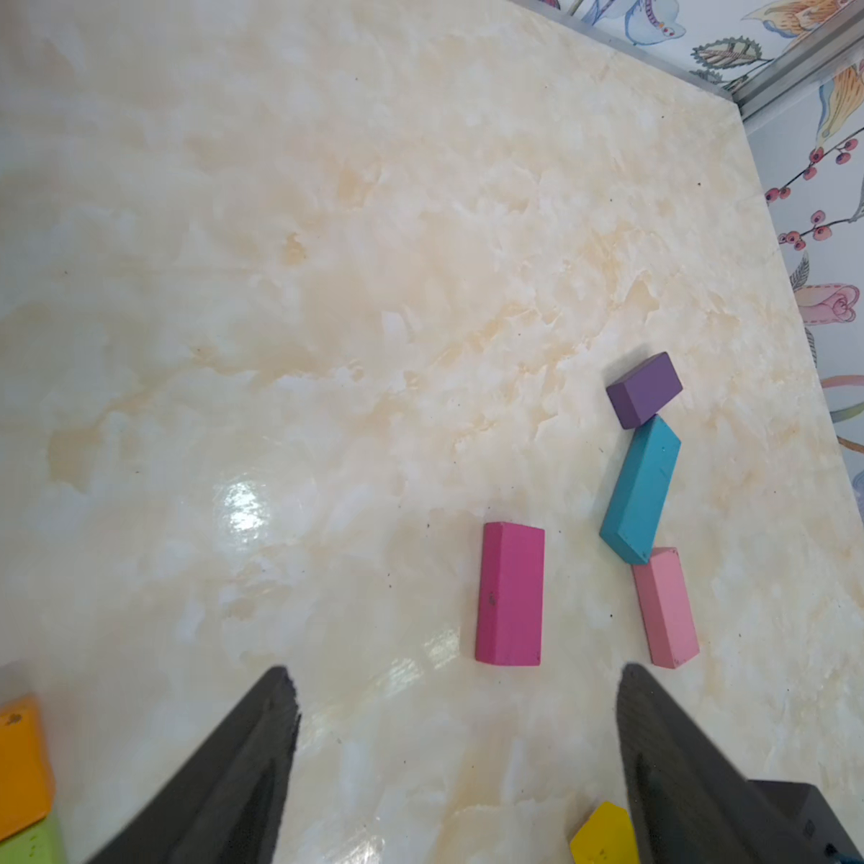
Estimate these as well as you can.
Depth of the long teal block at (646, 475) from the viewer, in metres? 0.300
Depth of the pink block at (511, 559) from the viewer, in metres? 0.232
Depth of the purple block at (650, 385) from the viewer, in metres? 0.323
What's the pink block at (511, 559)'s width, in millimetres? 31
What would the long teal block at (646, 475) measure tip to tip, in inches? 3.6
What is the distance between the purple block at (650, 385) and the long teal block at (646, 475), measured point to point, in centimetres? 6.0
